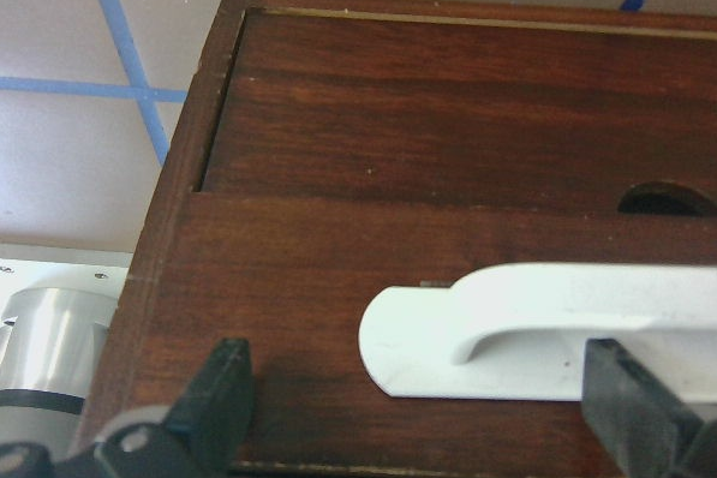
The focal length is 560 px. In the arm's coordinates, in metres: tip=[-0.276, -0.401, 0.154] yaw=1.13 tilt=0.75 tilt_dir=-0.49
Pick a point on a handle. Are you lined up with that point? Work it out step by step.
Handle: pixel (545, 327)
Where the gripper would land if lowered straight down: (413, 335)
Offset right in the picture: about 0.031 m
Offset up in the picture: about 0.024 m
Picture right, in the arm's axes = (cos(yaw), sin(yaw)) = (cos(1.13), sin(1.13)) = (0.427, 0.904)
Picture up, in the arm's axes = (-sin(yaw), cos(yaw)) = (-0.904, 0.427)
Move = offset right * picture right + offset up * picture up = 0.031 * (0.427, 0.904) + 0.024 * (-0.904, 0.427) = (-0.008, 0.038) m
Target = tip + move = (-0.276, -0.401) + (-0.008, 0.038) = (-0.284, -0.363) m
Length of the move = sqrt((-0.008)^2 + 0.038^2) = 0.039 m
Lined up (within 0.02 m)? 0.039 >= 0.02, so no
